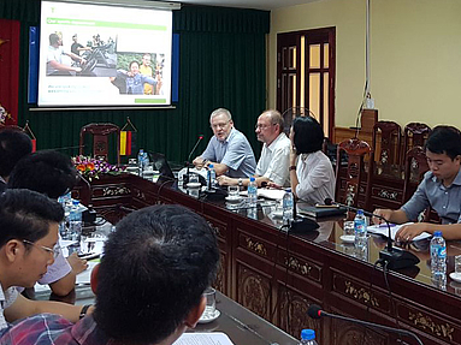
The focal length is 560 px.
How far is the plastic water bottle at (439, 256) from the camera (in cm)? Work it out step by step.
Edge pixels: (438, 231), (438, 274)
Physical size ≈ 15.2 cm
Size in the image = 274 - 231 = 43 px
Distance from the camera = focal length × physical size / size in the image = 560 × 15.2 / 43 = 198.0 cm
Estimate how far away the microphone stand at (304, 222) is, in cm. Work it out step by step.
Edge pixels: (293, 195), (293, 233)
Physical size ≈ 16.5 cm
Size in the image = 233 - 195 = 38 px
Distance from the camera = focal length × physical size / size in the image = 560 × 16.5 / 38 = 243.2 cm
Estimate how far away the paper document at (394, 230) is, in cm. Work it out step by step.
Edge pixels: (367, 232), (427, 232)
Physical size ≈ 25.5 cm
Size in the image = 427 - 367 = 60 px
Distance from the camera = focal length × physical size / size in the image = 560 × 25.5 / 60 = 238.0 cm
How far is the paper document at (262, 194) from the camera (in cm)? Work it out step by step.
Edge pixels: (239, 192), (283, 196)
Physical size ≈ 25.6 cm
Size in the image = √((283 - 239)² + (196 - 192)²) = 44 px
Distance from the camera = focal length × physical size / size in the image = 560 × 25.6 / 44 = 325.8 cm
